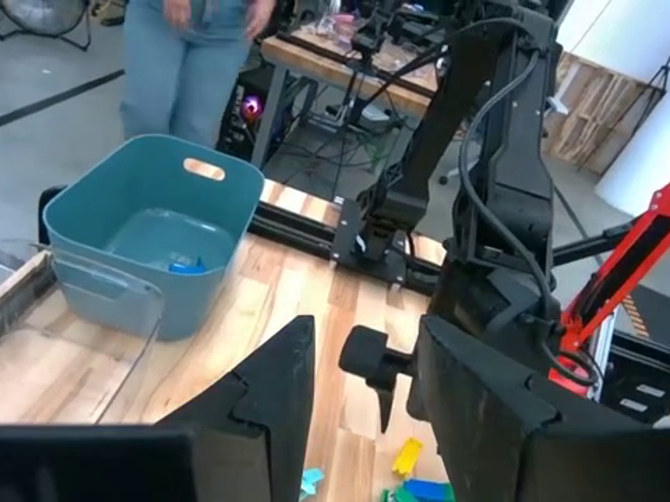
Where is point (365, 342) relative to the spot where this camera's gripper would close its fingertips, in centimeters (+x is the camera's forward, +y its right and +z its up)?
(34.3, 2.2, -7.1)

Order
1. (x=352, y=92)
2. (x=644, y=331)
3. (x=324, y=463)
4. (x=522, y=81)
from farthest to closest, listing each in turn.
(x=644, y=331)
(x=352, y=92)
(x=324, y=463)
(x=522, y=81)

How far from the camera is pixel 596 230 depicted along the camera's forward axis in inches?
142.08

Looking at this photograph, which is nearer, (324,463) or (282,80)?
(324,463)

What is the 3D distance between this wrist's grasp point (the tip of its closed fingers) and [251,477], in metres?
0.063

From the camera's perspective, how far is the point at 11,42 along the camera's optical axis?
2.950 meters

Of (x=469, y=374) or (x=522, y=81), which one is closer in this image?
(x=469, y=374)

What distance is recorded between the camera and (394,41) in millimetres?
2150

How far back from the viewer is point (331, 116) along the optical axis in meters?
3.016

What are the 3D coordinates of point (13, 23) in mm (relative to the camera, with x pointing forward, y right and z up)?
(3069, -2223, 1577)

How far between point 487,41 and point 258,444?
1.679 feet

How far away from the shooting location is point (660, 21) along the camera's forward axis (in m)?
3.940

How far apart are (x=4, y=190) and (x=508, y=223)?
2123 mm

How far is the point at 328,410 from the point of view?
50.1cm

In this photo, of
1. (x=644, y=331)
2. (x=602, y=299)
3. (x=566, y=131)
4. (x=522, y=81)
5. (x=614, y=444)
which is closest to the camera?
(x=614, y=444)

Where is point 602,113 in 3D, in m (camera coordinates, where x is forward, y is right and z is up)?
(4.622, 2.725, 1.401)

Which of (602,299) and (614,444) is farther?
(602,299)

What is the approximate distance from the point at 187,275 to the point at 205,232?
25.8cm

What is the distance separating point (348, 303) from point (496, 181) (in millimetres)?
341

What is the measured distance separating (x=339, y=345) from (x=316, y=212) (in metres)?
0.311

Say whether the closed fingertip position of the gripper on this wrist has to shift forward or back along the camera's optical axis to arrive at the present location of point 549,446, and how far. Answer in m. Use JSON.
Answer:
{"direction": "back", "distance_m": 0.054}

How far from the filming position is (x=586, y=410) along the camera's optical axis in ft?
0.206

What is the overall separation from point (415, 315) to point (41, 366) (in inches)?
18.97

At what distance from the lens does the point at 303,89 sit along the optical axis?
2.814m

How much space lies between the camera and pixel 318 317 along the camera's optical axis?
2.021ft

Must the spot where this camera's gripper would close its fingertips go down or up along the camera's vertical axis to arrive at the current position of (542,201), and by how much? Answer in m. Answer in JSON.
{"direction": "up", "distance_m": 0.061}

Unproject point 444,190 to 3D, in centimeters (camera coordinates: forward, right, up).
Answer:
(334.9, 80.7, 44.7)
